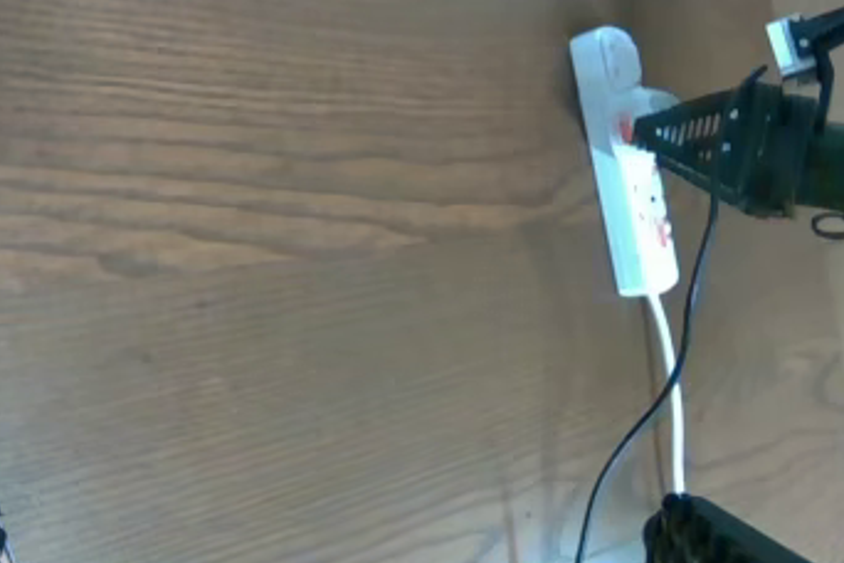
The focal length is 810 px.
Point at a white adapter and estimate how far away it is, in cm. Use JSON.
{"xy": [615, 102], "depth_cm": 59.5}
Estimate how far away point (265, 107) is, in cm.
42.3
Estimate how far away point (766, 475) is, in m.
0.73
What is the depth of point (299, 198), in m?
0.43
